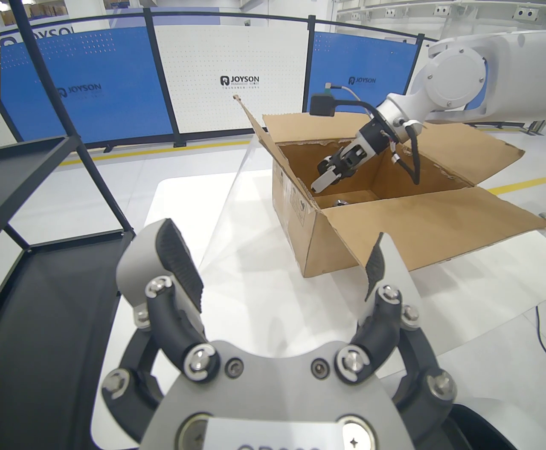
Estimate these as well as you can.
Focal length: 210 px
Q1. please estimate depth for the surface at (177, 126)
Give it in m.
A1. 2.21 m.

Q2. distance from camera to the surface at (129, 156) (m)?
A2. 2.13 m.

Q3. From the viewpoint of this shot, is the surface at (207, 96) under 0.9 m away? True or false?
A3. False.

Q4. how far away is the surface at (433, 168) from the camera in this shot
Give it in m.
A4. 0.40 m.

